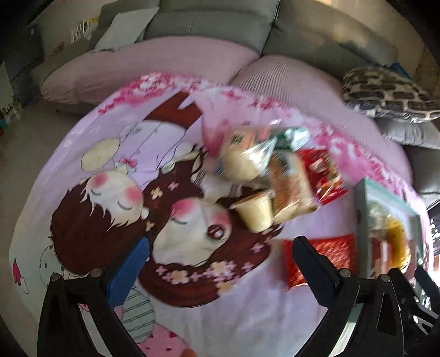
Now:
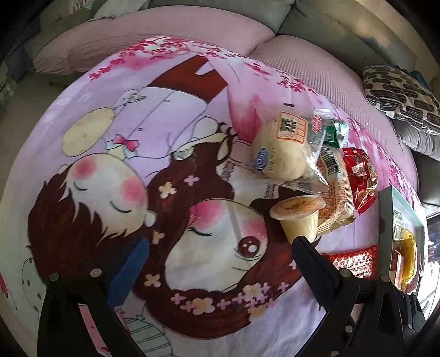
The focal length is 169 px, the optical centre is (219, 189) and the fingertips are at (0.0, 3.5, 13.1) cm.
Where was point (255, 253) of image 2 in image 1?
[220, 237]
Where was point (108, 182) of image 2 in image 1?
[116, 189]
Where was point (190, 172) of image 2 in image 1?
[173, 180]
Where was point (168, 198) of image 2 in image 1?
[157, 199]
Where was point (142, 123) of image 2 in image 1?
[139, 148]
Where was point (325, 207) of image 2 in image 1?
[278, 199]
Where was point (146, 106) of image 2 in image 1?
[142, 136]
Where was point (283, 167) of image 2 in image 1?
[236, 170]
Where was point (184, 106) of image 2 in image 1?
[169, 134]
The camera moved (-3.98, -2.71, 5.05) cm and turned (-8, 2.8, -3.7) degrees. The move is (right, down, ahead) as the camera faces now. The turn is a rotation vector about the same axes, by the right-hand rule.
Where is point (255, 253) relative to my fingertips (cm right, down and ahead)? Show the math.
Same point in image 1: (220, 237)
Lens distortion: small
Corrected for the turn = (220, 237) rotated by (8, -2.8, 3.7) degrees = (210, 212)
Shift in x = 210 − 255 = -45 px
Pixels from centre = 210 − 219 = -9 px
Depth = (focal length × move right − pixels from centre × move ahead) ÷ shift = (169 × (-3.98) − (-9) × 5.05) ÷ (-45) = (-672.62 − (-45.45)) ÷ (-45) = -627.17 ÷ (-45) = 13.9 cm
Right of the camera ≈ 3.2 cm
Down from the camera ≈ 5.7 cm
From the fingertips = (right, down, depth) − fingertips = (3.2, 5.7, 13.9) − (0.0, 3.5, 13.1) = (3.2, 2.2, 0.8) cm
Between the fingers? no
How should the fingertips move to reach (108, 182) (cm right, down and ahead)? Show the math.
Same point in image 1: (116, 189)
Lens distortion: large, but it has little effect on this depth
Corrected for the turn = (116, 189) rotated by (8, -2.8, 3.7) degrees = (104, 158)
Shift in y = 158 − 182 = -24 px
Pixels from centre = 158 − 189 = -31 px
Depth = (focal length × move down − pixels from centre × move ahead) ÷ shift = (169 × (-2.71) − (-31) × 5.05) ÷ (-24) = (-457.99 − (-156.55)) ÷ (-24) = -301.44 ÷ (-24) = 12.6 cm
Right of the camera ≈ -9.8 cm
Down from the camera ≈ -0.6 cm
From the fingertips = (right, down, depth) − fingertips = (-9.8, -0.6, 12.6) − (0.0, 3.5, 13.1) = (-9.8, -4.1, -0.5) cm
Between the fingers? no
